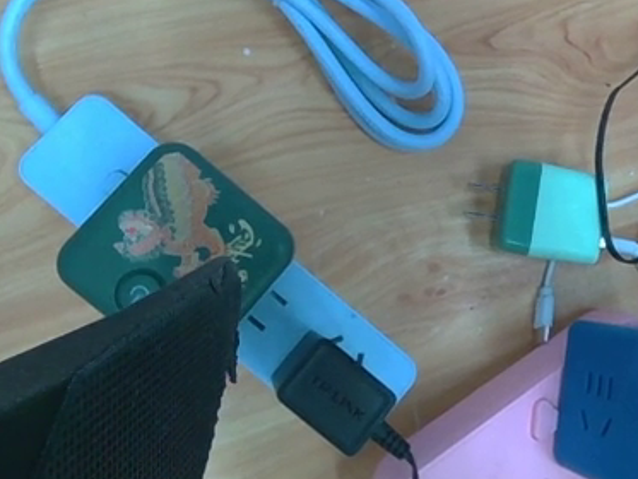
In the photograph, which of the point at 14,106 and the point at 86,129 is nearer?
the point at 86,129

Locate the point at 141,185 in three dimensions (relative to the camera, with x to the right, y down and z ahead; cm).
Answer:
(-5.4, -1.7, 24.2)

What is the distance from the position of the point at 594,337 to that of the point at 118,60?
229mm

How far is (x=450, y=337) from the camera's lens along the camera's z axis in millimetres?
333

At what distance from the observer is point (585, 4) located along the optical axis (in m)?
0.340

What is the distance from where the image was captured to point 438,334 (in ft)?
1.093

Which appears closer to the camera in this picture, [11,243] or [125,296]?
[125,296]

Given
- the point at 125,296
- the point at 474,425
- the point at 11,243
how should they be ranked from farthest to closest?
the point at 11,243 → the point at 474,425 → the point at 125,296

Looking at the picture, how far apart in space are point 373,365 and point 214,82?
140 millimetres

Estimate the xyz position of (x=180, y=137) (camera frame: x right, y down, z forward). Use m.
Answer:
(-0.058, -0.044, 0.329)

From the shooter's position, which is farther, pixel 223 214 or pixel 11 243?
pixel 11 243

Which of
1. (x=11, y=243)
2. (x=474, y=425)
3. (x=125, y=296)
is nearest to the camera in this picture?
(x=125, y=296)

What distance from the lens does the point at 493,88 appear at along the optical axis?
0.337 m

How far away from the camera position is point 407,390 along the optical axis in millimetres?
332

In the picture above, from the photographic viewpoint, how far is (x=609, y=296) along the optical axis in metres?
0.338

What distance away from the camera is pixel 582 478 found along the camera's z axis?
0.297 meters

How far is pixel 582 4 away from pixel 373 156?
129mm

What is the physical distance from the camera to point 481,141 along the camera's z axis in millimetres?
336

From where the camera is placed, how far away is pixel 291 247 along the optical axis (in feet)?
0.807

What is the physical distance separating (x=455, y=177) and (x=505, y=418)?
11.0 cm

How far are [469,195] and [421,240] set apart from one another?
0.030m

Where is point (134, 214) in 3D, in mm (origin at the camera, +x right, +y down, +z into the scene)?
(-56, -8, 241)

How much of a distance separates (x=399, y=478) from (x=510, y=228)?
0.362ft
